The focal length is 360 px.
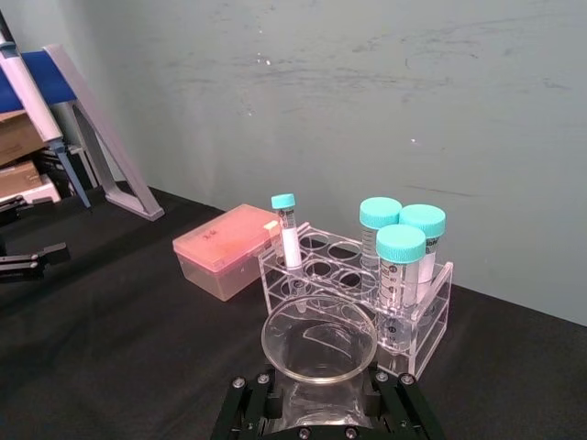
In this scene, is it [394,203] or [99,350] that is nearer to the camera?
[394,203]

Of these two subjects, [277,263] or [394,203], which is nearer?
[394,203]

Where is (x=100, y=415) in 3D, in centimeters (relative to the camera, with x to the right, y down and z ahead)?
(-16.1, 16.3, 30.0)

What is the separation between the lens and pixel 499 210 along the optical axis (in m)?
0.593

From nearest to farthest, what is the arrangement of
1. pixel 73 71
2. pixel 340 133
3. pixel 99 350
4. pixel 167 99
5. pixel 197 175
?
pixel 99 350, pixel 73 71, pixel 340 133, pixel 167 99, pixel 197 175

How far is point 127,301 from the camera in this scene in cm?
42.3

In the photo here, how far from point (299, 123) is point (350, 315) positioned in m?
0.676

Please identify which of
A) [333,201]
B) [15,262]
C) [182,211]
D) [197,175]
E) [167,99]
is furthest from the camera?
[197,175]

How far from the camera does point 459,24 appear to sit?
512mm

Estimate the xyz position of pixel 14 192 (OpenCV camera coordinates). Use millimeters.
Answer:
(-1240, -129, 1591)

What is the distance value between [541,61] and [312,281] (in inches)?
17.04

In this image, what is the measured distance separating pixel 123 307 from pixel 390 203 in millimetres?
319

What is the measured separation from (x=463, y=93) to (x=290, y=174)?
42.3 centimetres

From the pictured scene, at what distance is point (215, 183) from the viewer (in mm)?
1085

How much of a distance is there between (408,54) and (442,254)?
14.51 inches

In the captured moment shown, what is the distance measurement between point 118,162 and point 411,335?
0.494 meters

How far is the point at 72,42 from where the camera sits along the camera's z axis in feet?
4.098

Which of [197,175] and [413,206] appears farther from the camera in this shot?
[197,175]

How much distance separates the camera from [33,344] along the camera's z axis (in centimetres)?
38.1

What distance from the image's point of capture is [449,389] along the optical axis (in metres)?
0.282

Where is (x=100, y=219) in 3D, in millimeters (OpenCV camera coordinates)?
(-335, -2, 624)

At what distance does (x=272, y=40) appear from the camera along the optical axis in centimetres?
72.3

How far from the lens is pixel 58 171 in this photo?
5.322 ft
